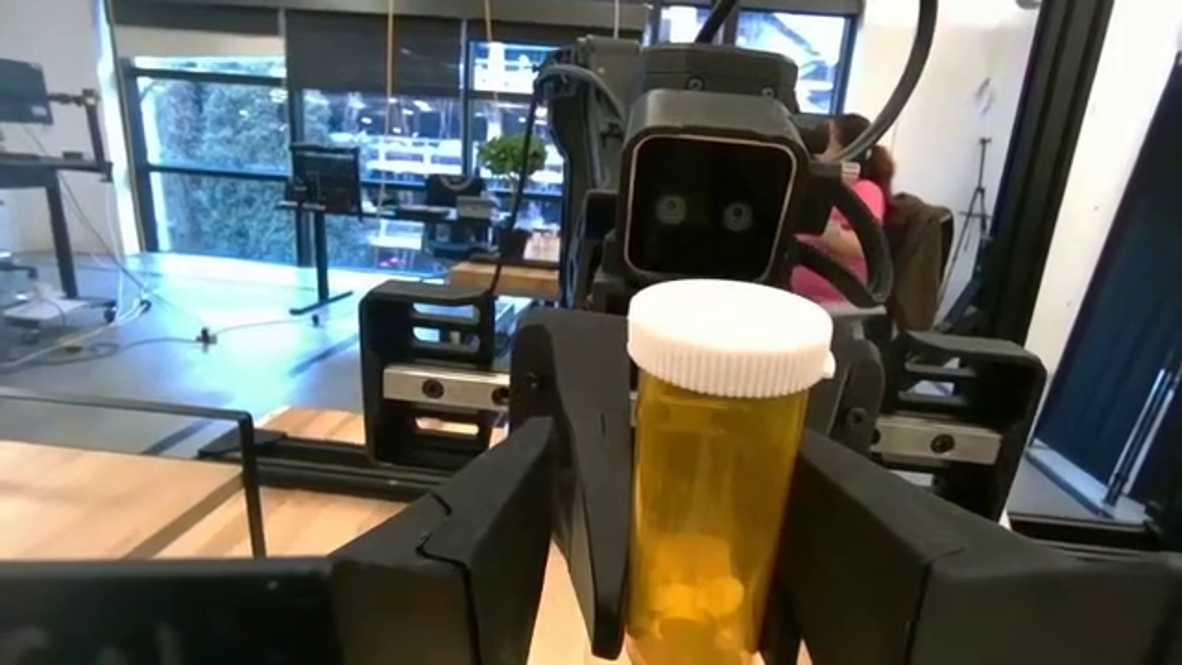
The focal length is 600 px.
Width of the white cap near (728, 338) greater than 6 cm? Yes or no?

no

